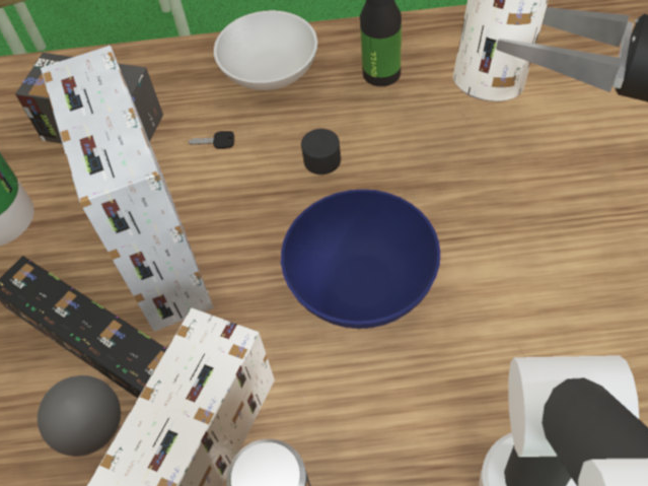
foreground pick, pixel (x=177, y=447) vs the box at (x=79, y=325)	pixel (x=177, y=447)
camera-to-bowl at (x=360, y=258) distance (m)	0.751
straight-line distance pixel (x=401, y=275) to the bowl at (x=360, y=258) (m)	0.045
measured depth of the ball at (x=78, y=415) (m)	0.620
